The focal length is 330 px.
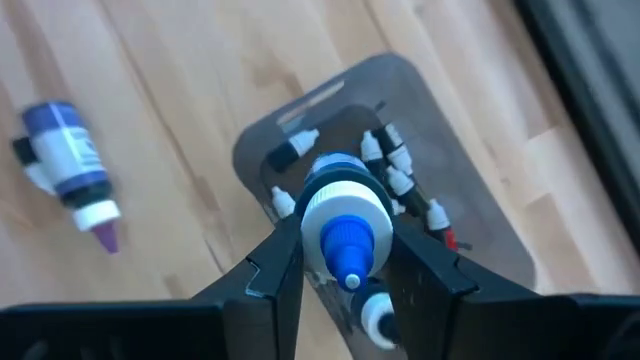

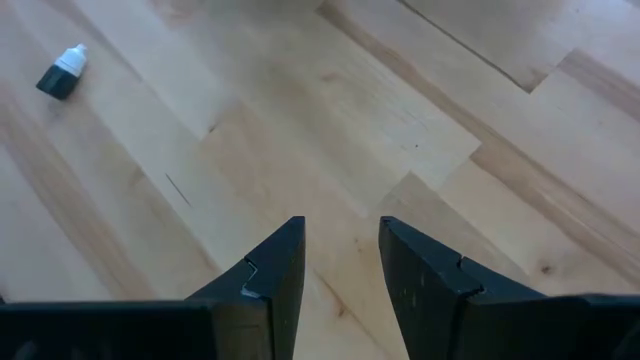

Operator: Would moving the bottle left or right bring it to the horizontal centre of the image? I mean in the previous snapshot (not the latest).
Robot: Right
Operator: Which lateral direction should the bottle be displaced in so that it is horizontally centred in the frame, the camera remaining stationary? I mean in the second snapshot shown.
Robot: Right
